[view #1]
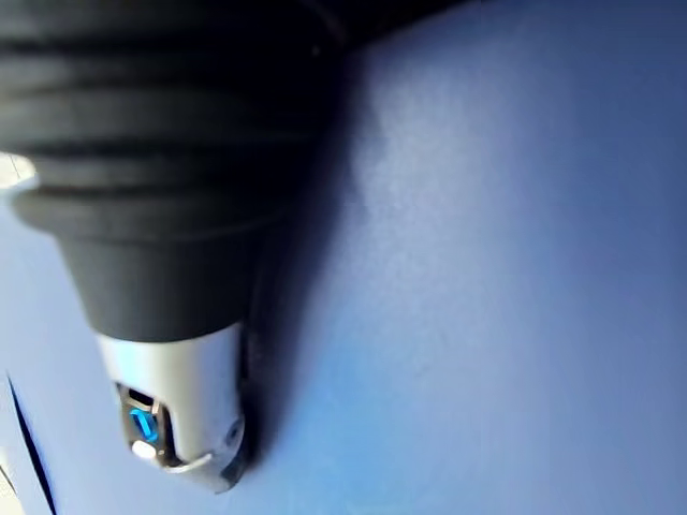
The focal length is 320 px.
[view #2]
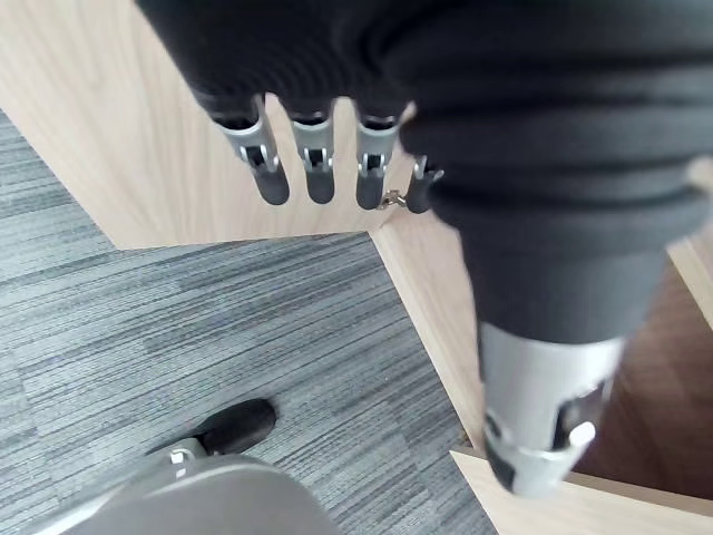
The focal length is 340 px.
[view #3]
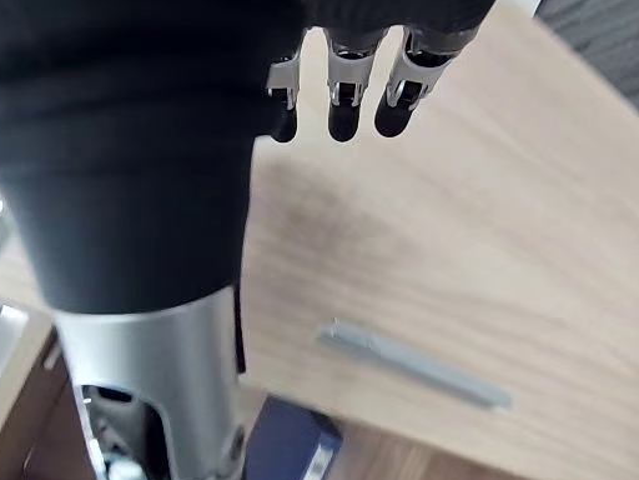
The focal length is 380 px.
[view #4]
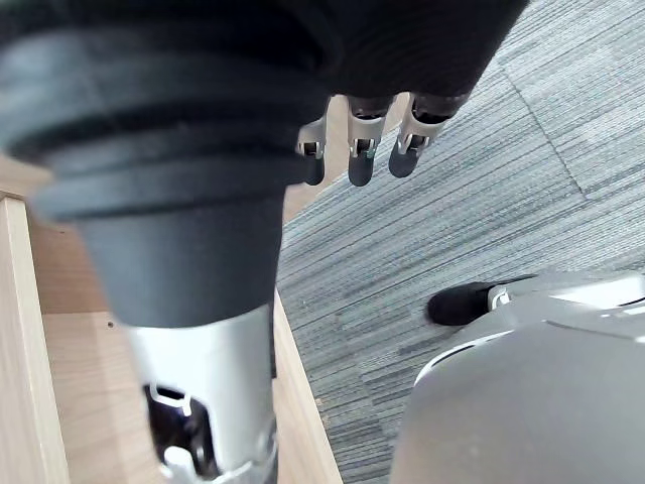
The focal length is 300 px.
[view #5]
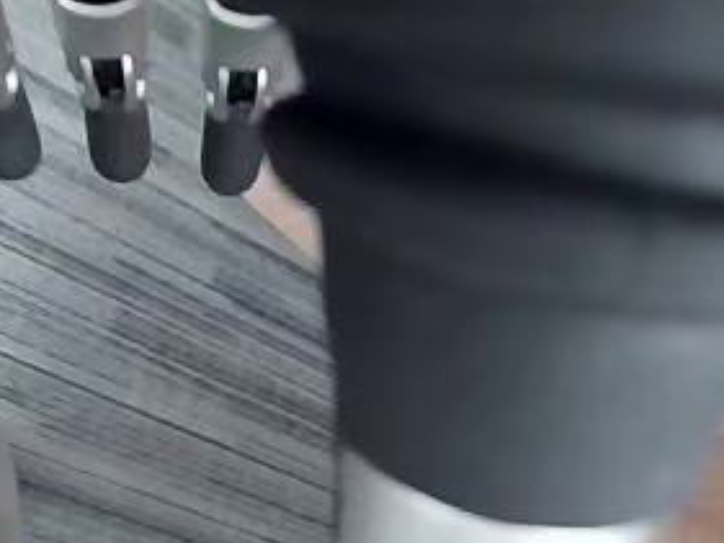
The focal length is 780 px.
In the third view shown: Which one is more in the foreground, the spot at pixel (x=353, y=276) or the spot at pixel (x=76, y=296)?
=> The spot at pixel (x=76, y=296)
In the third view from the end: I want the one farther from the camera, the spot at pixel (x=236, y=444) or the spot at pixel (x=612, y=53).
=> The spot at pixel (x=612, y=53)
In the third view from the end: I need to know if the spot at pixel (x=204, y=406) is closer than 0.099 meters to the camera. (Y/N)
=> Y
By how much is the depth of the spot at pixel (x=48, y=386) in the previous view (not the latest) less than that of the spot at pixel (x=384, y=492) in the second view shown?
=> 0.298 meters
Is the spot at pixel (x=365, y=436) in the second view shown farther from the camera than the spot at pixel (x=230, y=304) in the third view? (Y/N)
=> Y
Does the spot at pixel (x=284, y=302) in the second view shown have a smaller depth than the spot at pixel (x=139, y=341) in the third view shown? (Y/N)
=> N
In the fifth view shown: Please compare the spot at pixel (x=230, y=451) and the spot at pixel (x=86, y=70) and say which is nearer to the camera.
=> The spot at pixel (x=86, y=70)
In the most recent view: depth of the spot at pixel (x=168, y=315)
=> ~0.640 meters
